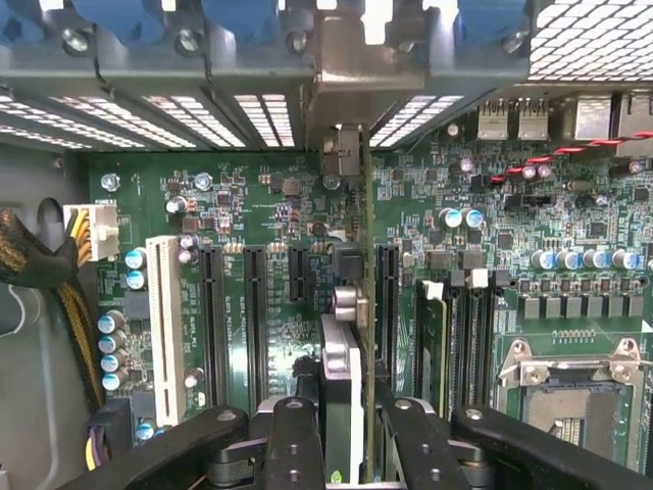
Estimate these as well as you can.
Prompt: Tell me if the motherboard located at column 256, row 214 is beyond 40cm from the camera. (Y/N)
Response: N

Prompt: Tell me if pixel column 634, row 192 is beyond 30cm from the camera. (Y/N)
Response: N

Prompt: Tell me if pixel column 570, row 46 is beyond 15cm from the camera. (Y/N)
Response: N

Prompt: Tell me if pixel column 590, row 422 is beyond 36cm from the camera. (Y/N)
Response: N

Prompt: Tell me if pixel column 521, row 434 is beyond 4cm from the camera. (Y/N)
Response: Y

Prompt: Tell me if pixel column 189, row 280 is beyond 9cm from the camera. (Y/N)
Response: Y

